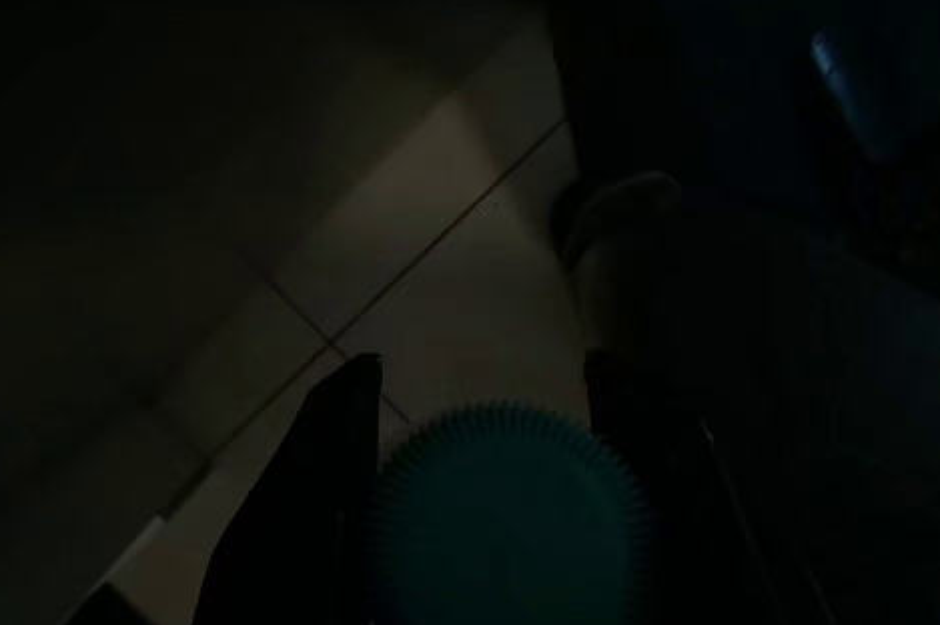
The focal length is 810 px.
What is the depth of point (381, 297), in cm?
64.8
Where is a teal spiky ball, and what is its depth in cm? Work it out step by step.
Position in the image: (508, 513)
Edge pixels: (371, 557), (642, 569)
Size in pixels = √((642 - 371)² + (569 - 557)²) = 271 px
Actual size ≈ 2.5 cm
Distance = focal length · actual size / size in pixels = 810 · 2.5 / 271 = 7.5 cm
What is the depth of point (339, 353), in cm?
65.8
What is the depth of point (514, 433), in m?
0.081
